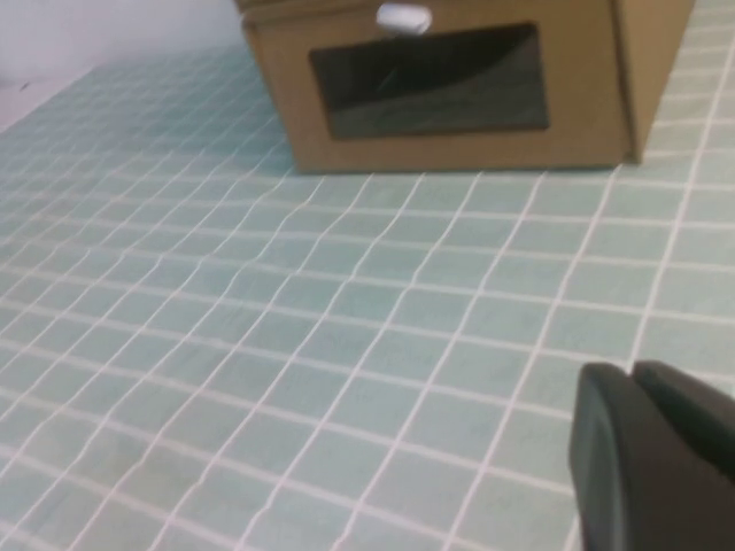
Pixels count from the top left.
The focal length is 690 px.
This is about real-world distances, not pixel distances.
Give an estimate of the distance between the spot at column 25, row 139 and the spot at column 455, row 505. 844 mm
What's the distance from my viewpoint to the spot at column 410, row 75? 507 mm
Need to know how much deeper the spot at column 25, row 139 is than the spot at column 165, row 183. 245 mm
